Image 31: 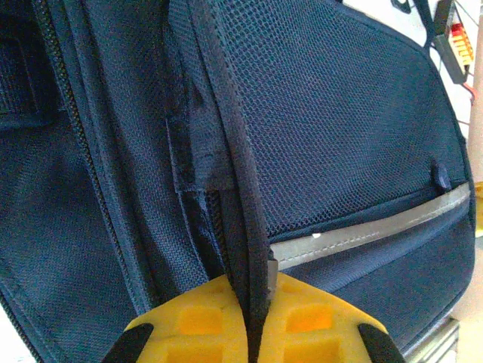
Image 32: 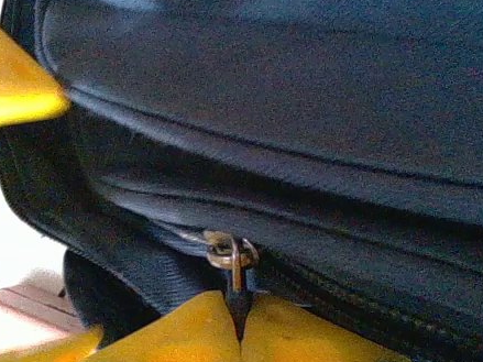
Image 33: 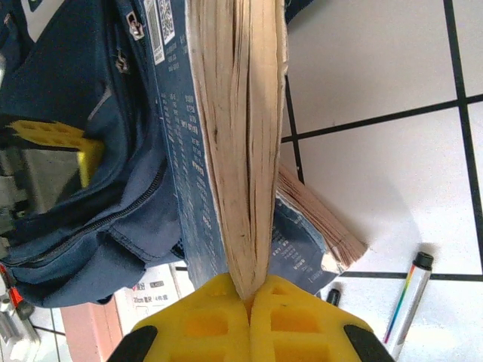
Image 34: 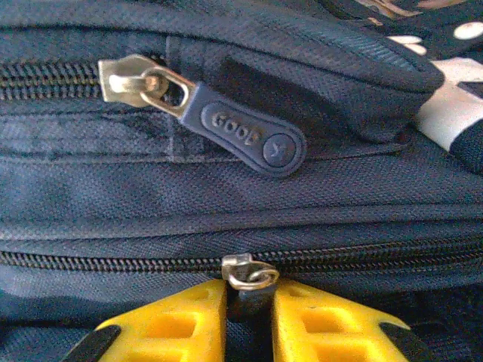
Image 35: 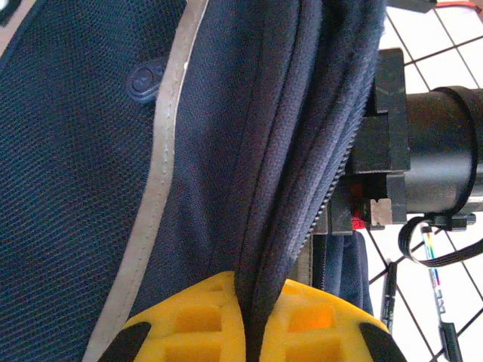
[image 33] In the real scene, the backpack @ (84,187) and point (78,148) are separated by 0.032 m, point to point.
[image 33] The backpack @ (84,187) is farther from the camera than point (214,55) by 0.168 m.
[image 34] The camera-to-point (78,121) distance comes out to 0.080 m.
